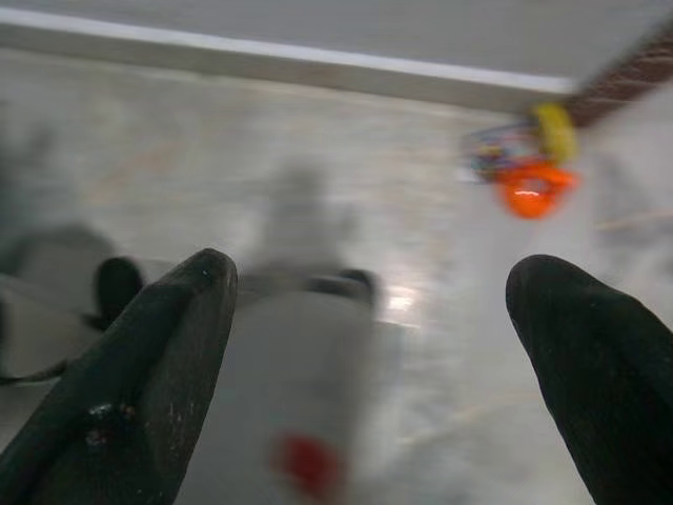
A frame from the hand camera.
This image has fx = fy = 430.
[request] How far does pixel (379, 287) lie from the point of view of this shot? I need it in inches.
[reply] Around 25.0 inches
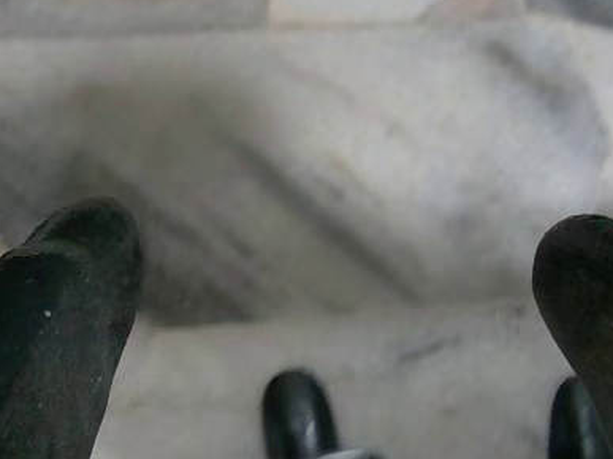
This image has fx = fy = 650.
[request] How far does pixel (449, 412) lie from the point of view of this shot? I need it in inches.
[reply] Around 25.8 inches
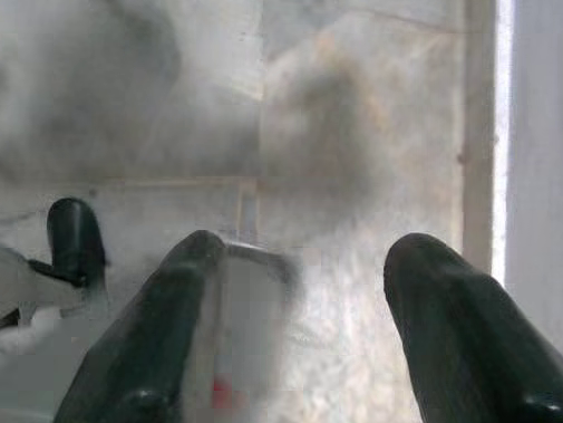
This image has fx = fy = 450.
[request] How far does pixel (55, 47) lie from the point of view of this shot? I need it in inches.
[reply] Around 25.1 inches
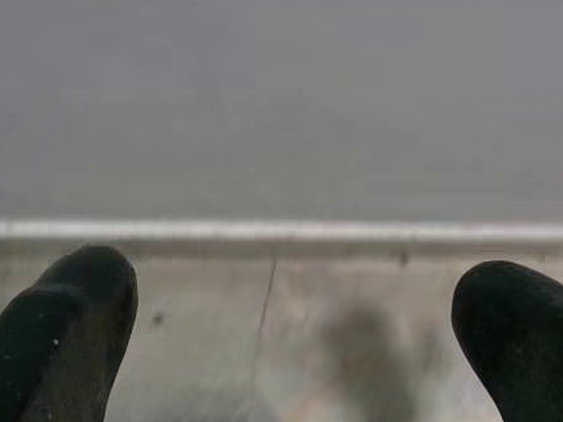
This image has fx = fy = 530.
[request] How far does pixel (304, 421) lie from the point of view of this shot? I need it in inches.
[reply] Around 25.7 inches
